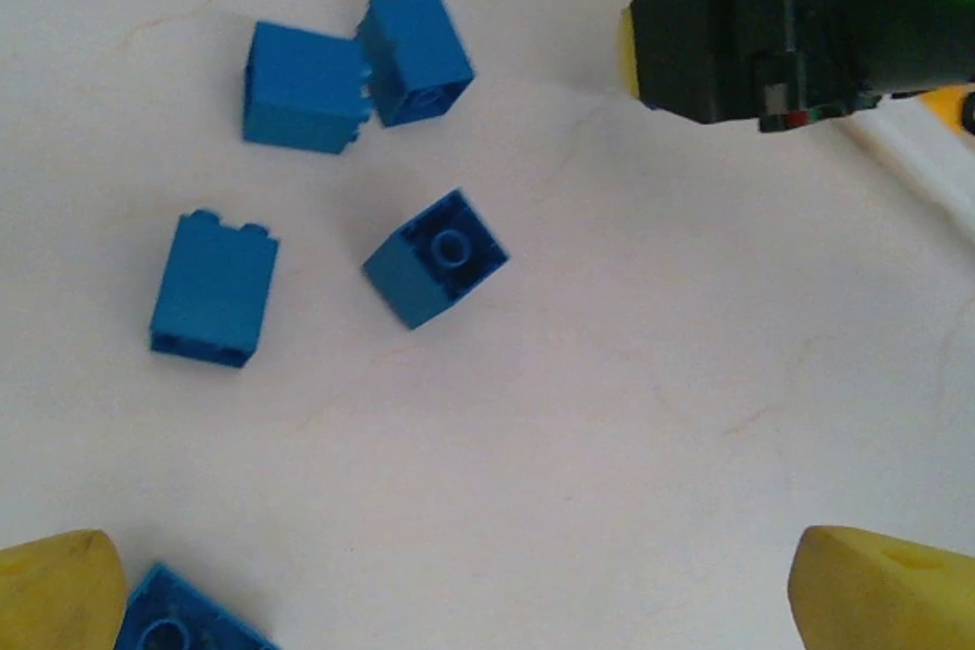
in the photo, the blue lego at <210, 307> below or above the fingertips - Above.
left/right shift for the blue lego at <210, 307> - Left by 3 inches.
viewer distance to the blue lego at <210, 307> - 8 inches.
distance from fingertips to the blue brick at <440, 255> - 6 inches.
